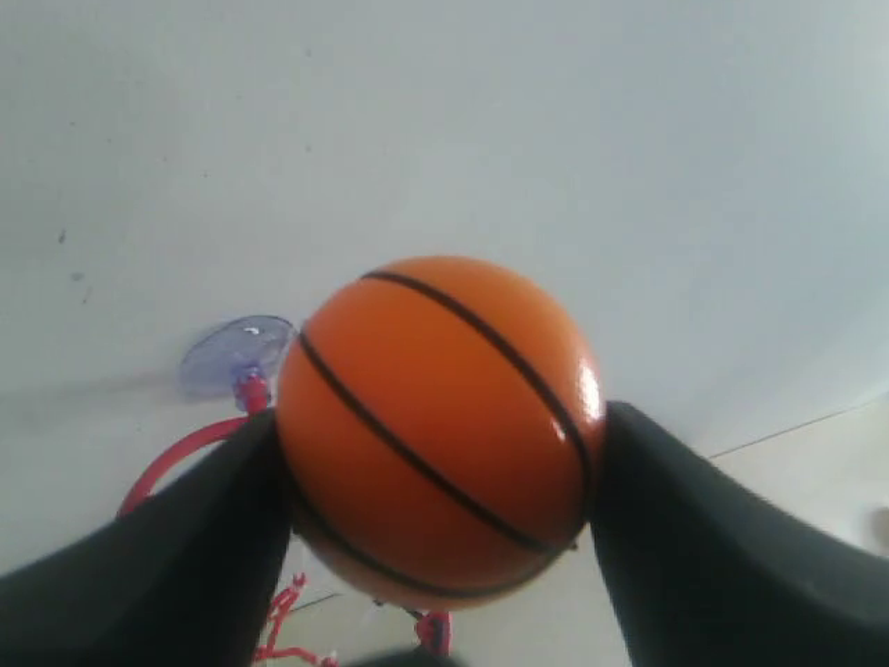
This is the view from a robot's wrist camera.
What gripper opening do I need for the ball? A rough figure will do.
Best guess: 5 cm.
